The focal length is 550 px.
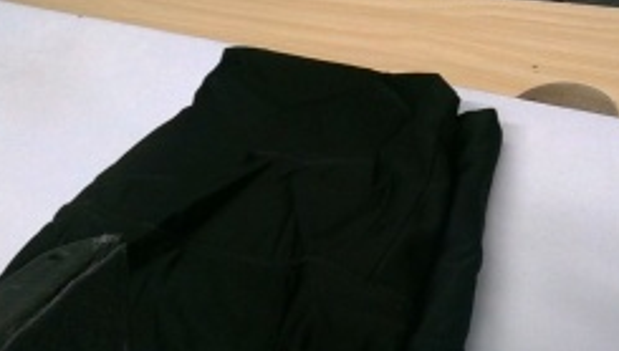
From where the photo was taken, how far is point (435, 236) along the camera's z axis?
0.181 meters

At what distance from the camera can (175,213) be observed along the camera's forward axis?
221 mm

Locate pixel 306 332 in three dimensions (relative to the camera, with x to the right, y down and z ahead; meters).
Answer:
(-0.001, 0.047, 0.161)

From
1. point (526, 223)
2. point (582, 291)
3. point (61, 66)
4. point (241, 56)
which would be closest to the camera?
point (582, 291)

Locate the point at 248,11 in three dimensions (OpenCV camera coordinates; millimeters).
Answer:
(-42, -115, 398)

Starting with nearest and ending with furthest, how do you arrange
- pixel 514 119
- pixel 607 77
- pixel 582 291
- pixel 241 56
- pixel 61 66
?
pixel 582 291 → pixel 514 119 → pixel 607 77 → pixel 241 56 → pixel 61 66

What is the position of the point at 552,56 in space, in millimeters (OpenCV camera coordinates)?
(123, -60, 275)

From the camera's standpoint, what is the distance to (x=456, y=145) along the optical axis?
0.210 metres

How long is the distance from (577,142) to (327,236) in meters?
0.105

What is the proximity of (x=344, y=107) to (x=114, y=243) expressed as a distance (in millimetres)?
175

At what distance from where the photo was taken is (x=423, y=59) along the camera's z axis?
30.5 cm

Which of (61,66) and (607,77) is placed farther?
(61,66)

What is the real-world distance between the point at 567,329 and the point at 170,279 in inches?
5.50

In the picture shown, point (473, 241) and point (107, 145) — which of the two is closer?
point (473, 241)

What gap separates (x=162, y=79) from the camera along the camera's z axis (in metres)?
0.335

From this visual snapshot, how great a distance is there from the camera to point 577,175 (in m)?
0.198

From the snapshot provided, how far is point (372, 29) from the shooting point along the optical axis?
338 mm

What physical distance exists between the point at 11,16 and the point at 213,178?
0.340 meters

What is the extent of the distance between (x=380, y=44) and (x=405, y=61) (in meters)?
0.025

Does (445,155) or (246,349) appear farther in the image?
(445,155)

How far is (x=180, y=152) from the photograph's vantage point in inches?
10.22

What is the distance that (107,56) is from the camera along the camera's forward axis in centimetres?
37.6

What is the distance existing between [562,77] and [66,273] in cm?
25.5
